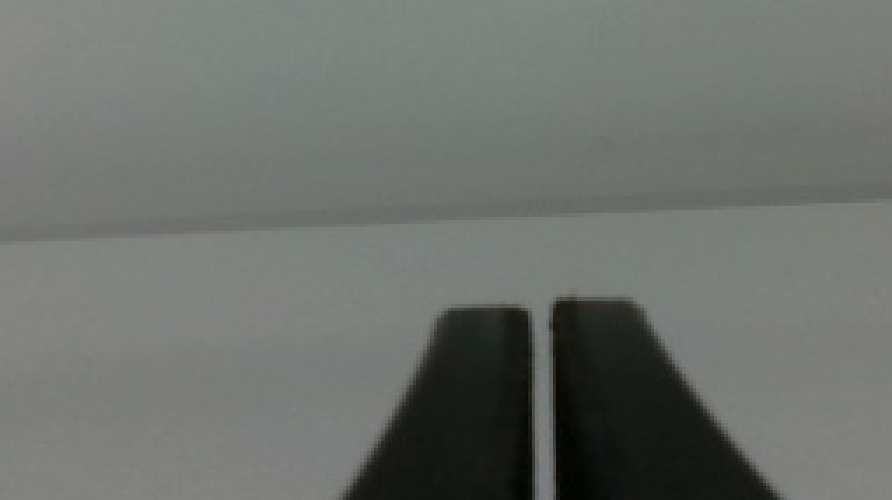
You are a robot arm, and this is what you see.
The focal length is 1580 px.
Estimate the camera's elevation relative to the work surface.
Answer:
28.8cm
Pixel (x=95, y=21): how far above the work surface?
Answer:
6.2cm
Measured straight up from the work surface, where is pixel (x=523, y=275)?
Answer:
0.0cm
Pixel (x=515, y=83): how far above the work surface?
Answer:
2.5cm
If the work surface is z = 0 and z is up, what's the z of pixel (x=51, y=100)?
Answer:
2.8cm
